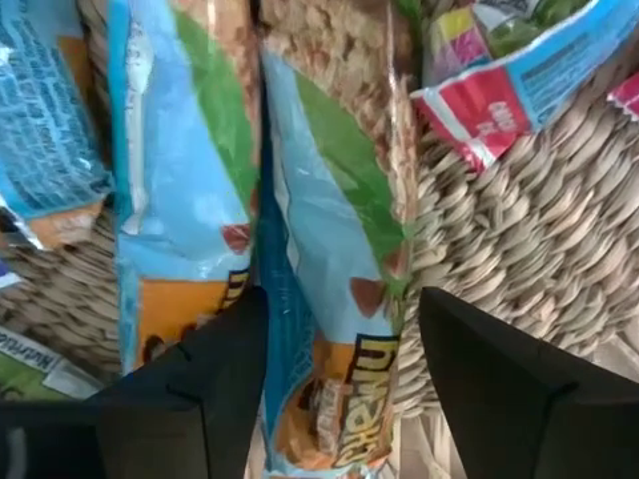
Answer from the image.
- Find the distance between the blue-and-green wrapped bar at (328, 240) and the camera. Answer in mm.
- 86 mm
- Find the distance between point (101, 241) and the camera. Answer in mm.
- 108 mm
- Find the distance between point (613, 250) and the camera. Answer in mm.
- 110 mm
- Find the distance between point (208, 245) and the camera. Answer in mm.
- 85 mm
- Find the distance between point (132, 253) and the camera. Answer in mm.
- 86 mm
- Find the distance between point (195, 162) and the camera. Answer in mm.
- 81 mm
